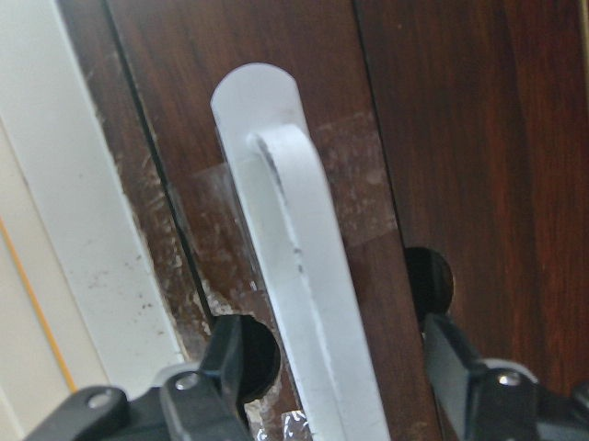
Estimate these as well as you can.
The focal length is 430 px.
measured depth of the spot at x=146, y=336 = 15.4 centimetres
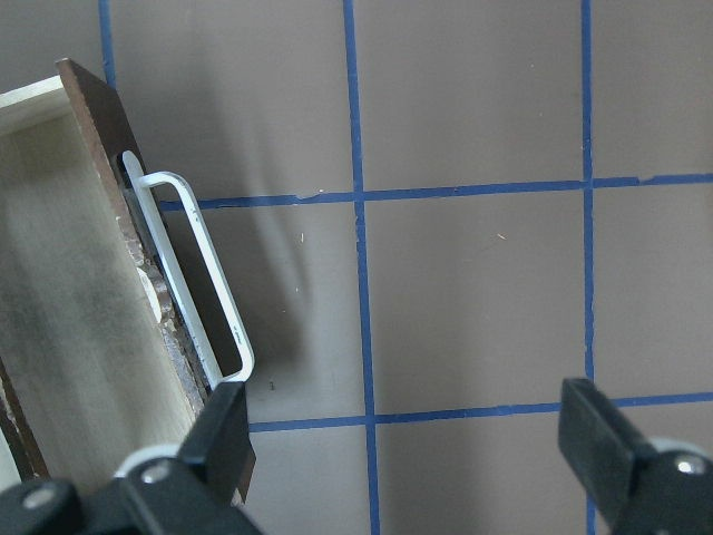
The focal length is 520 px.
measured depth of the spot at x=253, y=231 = 52.2 centimetres
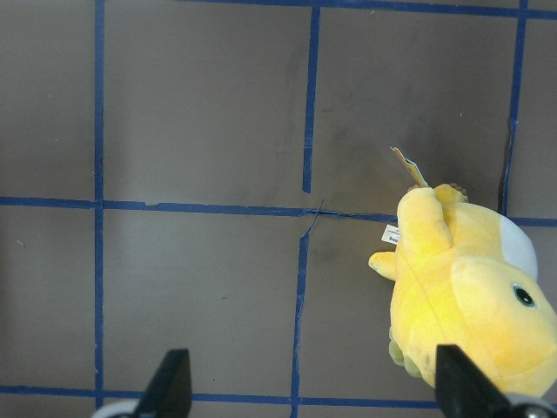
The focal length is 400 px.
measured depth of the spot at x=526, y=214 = 47.3 centimetres
